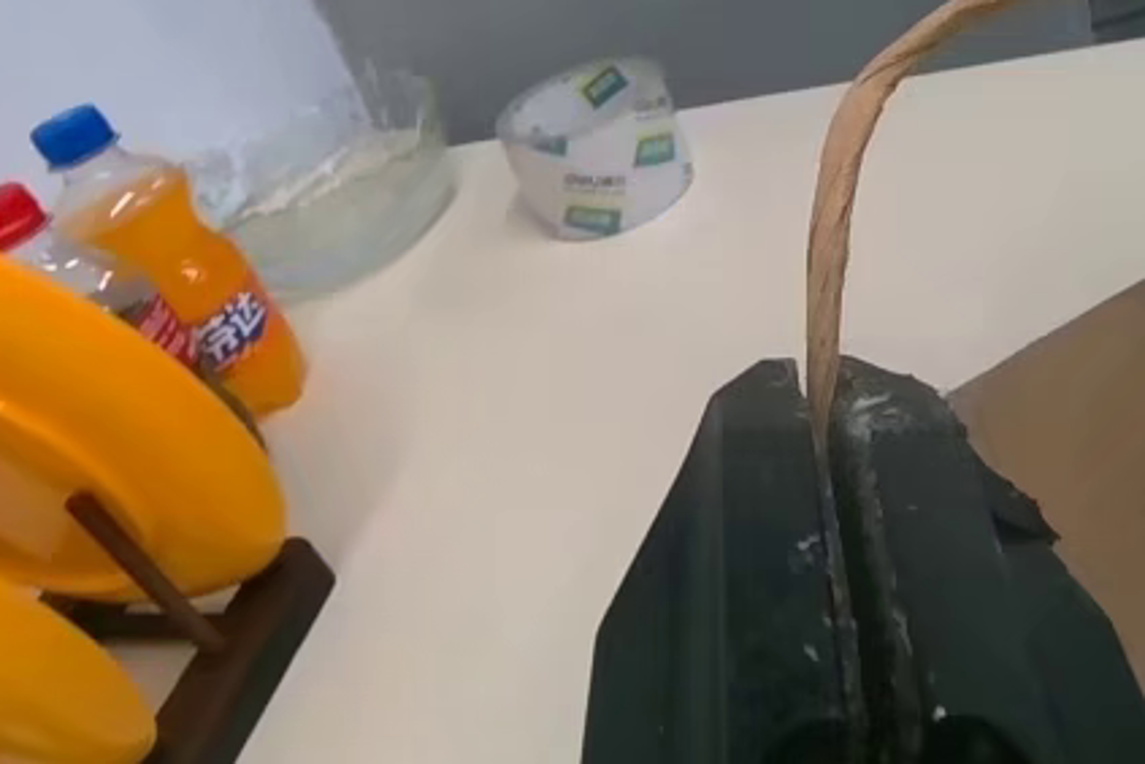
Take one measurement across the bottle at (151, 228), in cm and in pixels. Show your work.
True span ≈ 15.4 cm
Endpoints: (40, 123), (304, 373)
Span in the image = √((304 - 40)² + (373 - 123)²) = 364 px
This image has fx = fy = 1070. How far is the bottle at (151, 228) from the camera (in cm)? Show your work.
Distance from the camera = focal length × true span / span in the image = 1070 × 15.4 / 364 = 45.3 cm
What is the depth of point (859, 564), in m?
0.067
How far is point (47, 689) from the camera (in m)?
0.272
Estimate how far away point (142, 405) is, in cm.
30.2
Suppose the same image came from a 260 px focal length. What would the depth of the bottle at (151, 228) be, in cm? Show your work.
Distance from the camera = focal length × true span / span in the image = 260 × 15.4 / 364 = 11.0 cm
